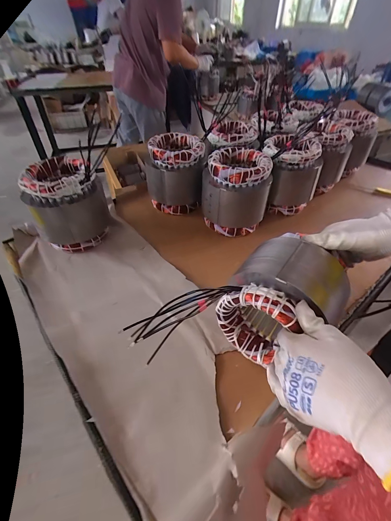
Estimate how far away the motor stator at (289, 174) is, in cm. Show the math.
Edge pixels: (292, 134), (292, 215)
Real size ≈ 20.4 cm
Size in the image = 215 - 134 = 81 px
Focal length ≈ 260 px
Distance = focal length * real size / size in the image = 260 * 20.4 / 81 = 65.5 cm
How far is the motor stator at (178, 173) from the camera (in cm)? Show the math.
Edge pixels: (174, 132), (175, 215)
Real size ≈ 21.4 cm
Size in the image = sqrt((175 - 174)^2 + (215 - 132)^2) = 83 px
Distance = focal length * real size / size in the image = 260 * 21.4 / 83 = 67.0 cm
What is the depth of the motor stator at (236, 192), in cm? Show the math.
Edge pixels: (236, 147), (236, 236)
Real size ≈ 20.7 cm
Size in the image = 236 - 147 = 89 px
Distance = focal length * real size / size in the image = 260 * 20.7 / 89 = 60.5 cm
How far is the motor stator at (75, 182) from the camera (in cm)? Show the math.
Edge pixels: (92, 122), (92, 247)
Real size ≈ 26.5 cm
Size in the image = 247 - 122 = 125 px
Distance = focal length * real size / size in the image = 260 * 26.5 / 125 = 55.1 cm
